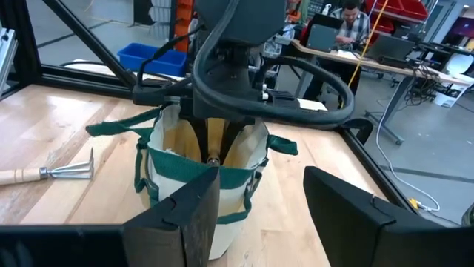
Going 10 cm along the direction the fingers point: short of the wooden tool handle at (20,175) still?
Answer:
yes
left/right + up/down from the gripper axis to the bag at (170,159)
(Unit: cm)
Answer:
To center the bag at (170,159) on the tool axis, the gripper moves 6.3 cm left and 2.7 cm down.
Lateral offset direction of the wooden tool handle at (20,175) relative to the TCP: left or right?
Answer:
Left for the wooden tool handle at (20,175).
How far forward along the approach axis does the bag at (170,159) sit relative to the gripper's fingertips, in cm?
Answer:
About 7.2 cm, forward only.
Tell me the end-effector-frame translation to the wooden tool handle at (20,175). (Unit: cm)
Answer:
You'd move 28.4 cm left, 9.7 cm down and 16.5 cm forward.
